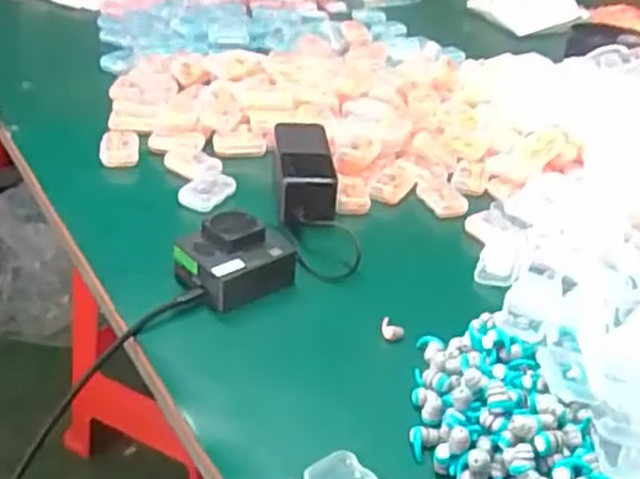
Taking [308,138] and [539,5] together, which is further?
[539,5]

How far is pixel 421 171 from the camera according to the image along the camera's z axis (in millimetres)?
785

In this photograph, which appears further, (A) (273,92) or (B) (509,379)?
(A) (273,92)

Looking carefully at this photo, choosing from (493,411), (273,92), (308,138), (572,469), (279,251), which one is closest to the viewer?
(572,469)

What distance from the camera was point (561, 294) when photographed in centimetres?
60.4

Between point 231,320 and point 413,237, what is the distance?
22.0cm

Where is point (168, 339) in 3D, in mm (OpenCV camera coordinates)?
(-114, 76, 565)

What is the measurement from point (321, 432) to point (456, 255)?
0.256 m

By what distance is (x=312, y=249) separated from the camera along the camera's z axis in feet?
2.137

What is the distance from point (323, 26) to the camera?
1.076 m

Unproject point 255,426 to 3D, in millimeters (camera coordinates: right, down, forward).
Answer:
(-42, 125, 489)

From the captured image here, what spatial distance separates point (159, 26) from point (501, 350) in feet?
2.509

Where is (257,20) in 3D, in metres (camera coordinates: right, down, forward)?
(-0.088, -0.311, 1.081)

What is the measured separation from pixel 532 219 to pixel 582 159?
129 mm

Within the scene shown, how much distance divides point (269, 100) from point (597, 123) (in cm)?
37.5

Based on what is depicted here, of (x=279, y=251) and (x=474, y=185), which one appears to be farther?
(x=474, y=185)

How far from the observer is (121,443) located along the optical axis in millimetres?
1356

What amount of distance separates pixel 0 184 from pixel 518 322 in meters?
1.742

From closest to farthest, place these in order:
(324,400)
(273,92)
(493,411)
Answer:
(493,411), (324,400), (273,92)

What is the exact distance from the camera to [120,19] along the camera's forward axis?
111.9 centimetres

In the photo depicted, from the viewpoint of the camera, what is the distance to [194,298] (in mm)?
585

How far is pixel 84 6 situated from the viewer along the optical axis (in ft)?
3.904

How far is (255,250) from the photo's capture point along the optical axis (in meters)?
0.601
